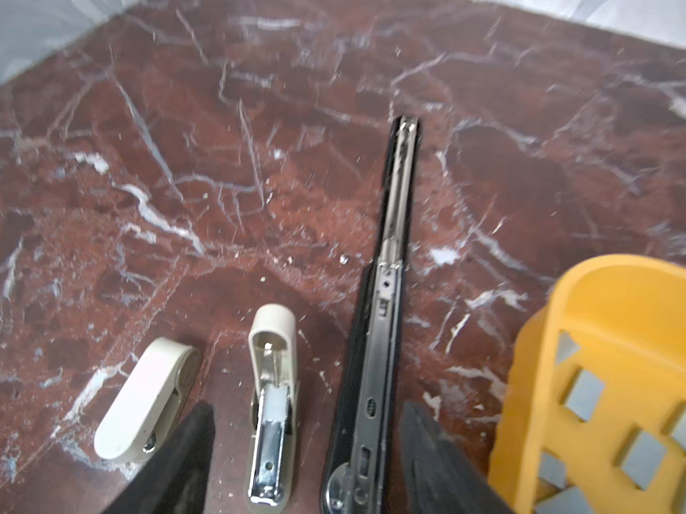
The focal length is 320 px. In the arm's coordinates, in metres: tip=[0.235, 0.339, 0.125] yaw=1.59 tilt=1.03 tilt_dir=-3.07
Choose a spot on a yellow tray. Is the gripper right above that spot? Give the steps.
Yellow tray: pixel (665, 328)
Where the gripper would land: (318, 432)
Error right in the picture ≈ 0.206 m
Error up in the picture ≈ 0.046 m
Picture right, in the arm's axes = (cos(yaw), sin(yaw)) = (cos(1.59), sin(1.59)) = (-0.019, 1.000)
Picture up, in the arm's axes = (-sin(yaw), cos(yaw)) = (-1.000, -0.019)
Move = error right × picture right + error up × picture up = 0.206 × (-0.019, 1.000) + 0.046 × (-1.000, -0.019) = (-0.050, 0.205) m
Target = tip + move = (0.235, 0.339) + (-0.050, 0.205) = (0.185, 0.544) m
Distance to move = √((-0.050)² + 0.205²) = 0.211 m
Lined up (within 0.02 m)? 0.211 ≥ 0.02, so no
